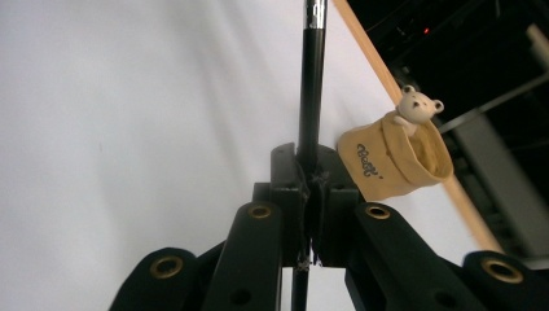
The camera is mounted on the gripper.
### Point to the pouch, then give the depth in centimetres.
x=395, y=158, 24.0 cm

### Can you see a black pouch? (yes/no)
No.

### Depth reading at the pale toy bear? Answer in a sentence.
Along the camera's viewing axis, the pale toy bear is 22.5 cm out.

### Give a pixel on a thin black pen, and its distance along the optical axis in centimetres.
x=311, y=83, 8.2 cm

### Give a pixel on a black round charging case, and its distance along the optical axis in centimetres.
This photo doesn't show any black round charging case.

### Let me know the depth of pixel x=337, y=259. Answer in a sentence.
The image puts pixel x=337, y=259 at a depth of 8.0 cm.

